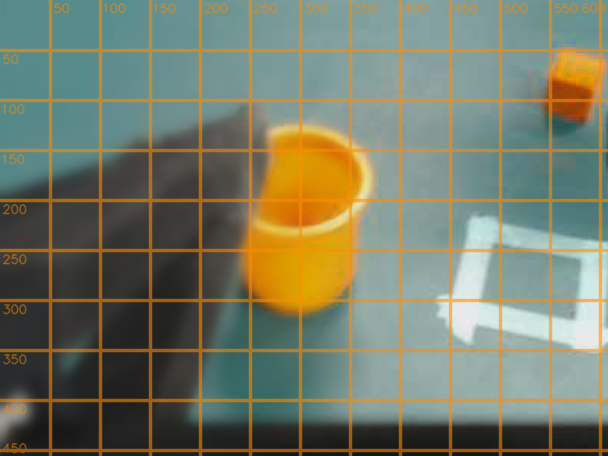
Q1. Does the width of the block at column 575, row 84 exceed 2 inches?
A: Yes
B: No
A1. B

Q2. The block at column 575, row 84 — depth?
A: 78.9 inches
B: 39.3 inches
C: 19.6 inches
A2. C

